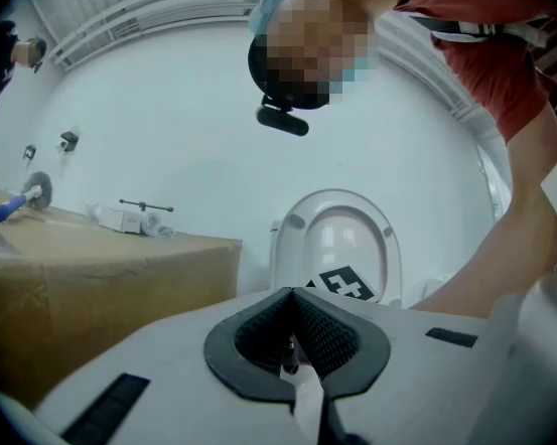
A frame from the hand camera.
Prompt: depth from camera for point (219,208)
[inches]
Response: 21.3 in.

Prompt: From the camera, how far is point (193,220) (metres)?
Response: 0.519 m.

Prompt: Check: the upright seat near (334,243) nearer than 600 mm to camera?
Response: Yes.

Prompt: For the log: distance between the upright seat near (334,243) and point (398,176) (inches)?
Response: 27.8 in.

